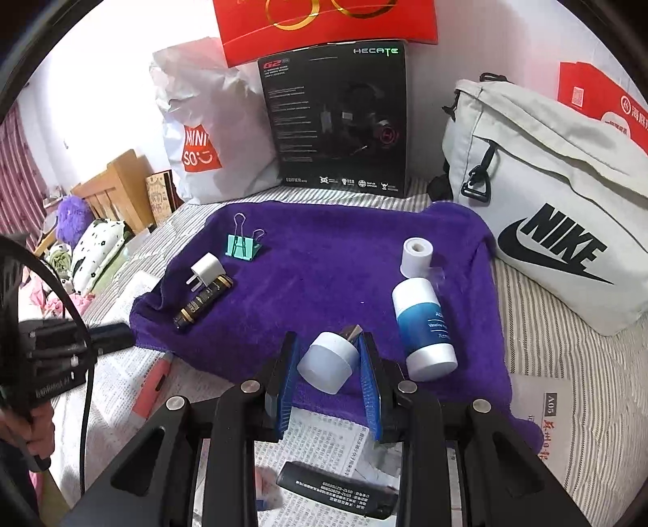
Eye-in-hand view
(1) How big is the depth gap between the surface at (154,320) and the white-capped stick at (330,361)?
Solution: The surface at (154,320) is farther by 4.1 inches.
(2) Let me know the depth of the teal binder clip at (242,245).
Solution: Estimated at 11.1 inches.
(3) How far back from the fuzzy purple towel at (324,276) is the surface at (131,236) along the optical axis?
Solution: Around 24.6 inches, I think.
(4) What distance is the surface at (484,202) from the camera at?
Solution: I'd estimate 8.6 inches.
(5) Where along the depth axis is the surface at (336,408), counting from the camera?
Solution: About 6.3 inches.
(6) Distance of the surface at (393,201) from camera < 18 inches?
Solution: yes
